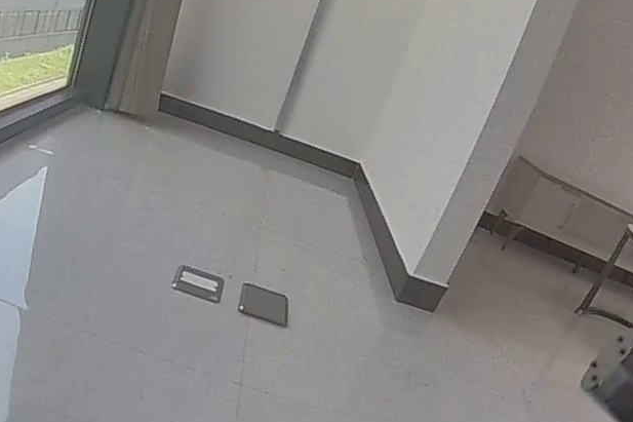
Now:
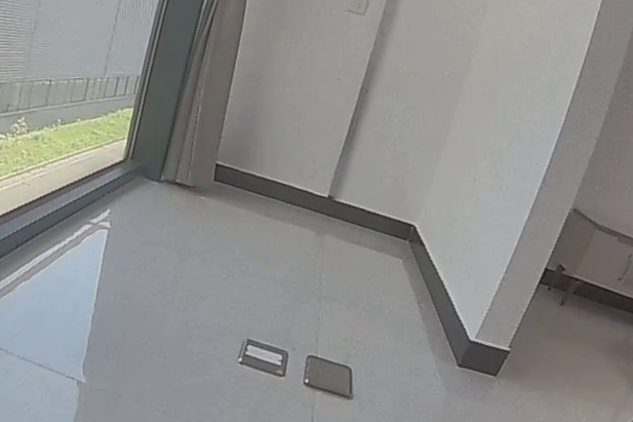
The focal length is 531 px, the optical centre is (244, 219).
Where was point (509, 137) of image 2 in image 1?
[457, 77]
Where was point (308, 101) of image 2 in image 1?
[258, 34]
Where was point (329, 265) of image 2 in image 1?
[272, 199]
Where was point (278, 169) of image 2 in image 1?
[224, 102]
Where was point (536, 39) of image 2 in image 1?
out of view
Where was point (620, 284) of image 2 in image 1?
[561, 233]
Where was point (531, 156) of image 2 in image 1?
[478, 96]
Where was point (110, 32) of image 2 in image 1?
out of view
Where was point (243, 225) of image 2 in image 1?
[187, 157]
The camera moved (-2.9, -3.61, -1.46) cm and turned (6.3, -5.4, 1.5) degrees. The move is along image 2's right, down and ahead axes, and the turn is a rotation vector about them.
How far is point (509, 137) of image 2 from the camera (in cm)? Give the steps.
In image 1: (457, 77)
Lens distortion: too large to triangulate
Depth by eye ≈ 165.5 cm
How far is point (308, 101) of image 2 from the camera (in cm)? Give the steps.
In image 1: (258, 34)
Lens distortion: small
Without the rotation = (258, 34) rotated by (-6.3, 5.4, -1.5) degrees = (303, 95)
Shift in y = 95 − 101 = -6 px, too small to triangulate
Depth by eye ≈ 256.3 cm
